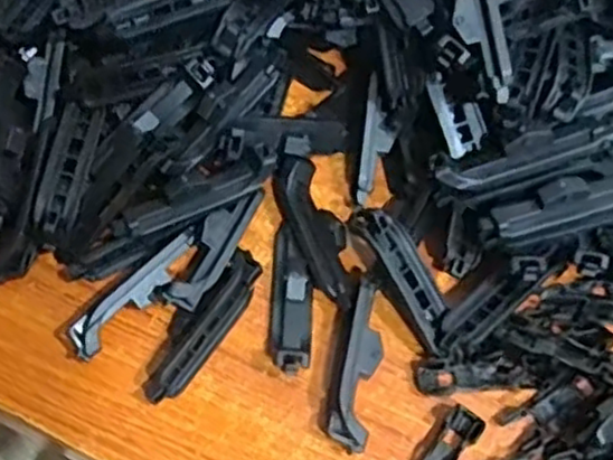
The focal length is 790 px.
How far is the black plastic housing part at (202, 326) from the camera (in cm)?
32.9
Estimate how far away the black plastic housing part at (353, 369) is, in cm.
32.4
